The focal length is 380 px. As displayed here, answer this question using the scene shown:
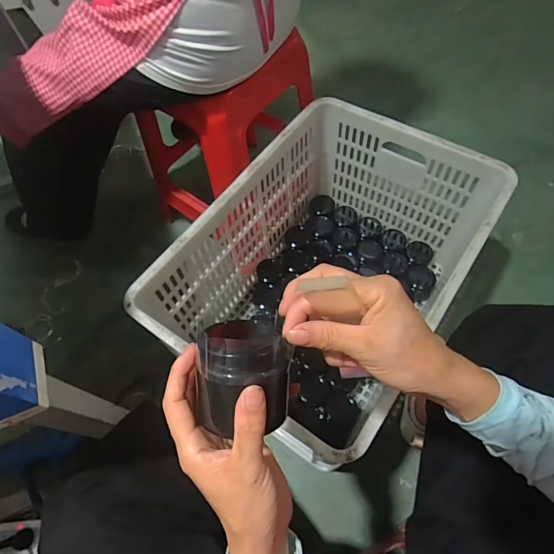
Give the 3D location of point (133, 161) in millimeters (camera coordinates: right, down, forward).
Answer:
(-471, -380, 1248)

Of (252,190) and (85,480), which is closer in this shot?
(85,480)

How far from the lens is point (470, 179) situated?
0.73 metres

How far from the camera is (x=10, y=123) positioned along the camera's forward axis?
2.351 feet

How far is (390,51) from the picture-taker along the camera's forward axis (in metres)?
1.29

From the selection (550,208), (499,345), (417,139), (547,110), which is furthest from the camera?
(547,110)

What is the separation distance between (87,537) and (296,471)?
480 millimetres

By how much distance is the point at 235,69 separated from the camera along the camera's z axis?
0.61 metres

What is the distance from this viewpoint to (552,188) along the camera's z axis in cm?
106.9

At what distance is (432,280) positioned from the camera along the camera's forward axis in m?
0.89

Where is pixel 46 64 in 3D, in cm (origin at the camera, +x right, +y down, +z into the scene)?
(-38.9, -35.8, 64.2)

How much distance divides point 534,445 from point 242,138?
2.133 ft

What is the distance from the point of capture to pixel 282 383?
0.917 feet

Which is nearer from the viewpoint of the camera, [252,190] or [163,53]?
[163,53]

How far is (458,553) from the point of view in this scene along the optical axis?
0.41 meters

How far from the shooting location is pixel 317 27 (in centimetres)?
140.4

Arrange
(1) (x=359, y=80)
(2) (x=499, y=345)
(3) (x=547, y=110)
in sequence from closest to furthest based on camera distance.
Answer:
(2) (x=499, y=345) < (3) (x=547, y=110) < (1) (x=359, y=80)

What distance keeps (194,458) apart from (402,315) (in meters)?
0.17

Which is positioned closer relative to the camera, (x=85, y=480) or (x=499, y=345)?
(x=85, y=480)

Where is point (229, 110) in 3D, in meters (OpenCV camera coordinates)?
(-0.083, -0.292, 0.668)

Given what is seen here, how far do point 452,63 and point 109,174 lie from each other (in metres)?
1.16

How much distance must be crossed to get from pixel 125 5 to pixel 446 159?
1.938ft

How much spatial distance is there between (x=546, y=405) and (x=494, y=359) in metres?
0.31
